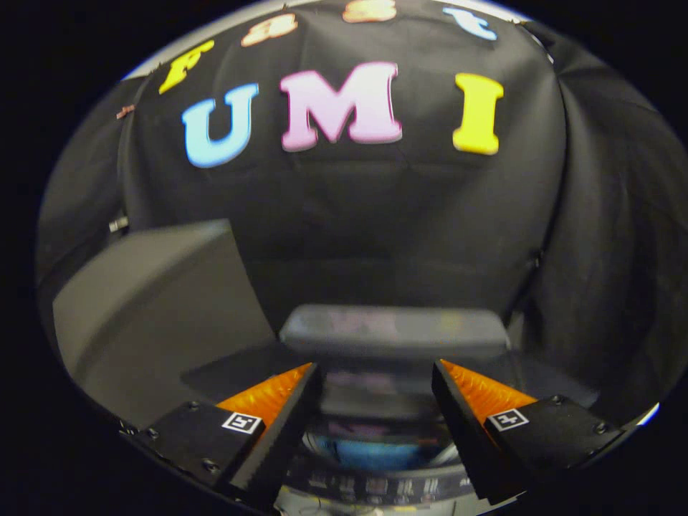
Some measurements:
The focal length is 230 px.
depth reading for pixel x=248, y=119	618 millimeters
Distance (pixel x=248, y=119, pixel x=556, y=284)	1270 millimeters
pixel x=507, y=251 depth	685 millimeters
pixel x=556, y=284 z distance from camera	575 millimeters
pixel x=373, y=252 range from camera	768 millimeters
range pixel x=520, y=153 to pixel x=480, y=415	840 millimeters
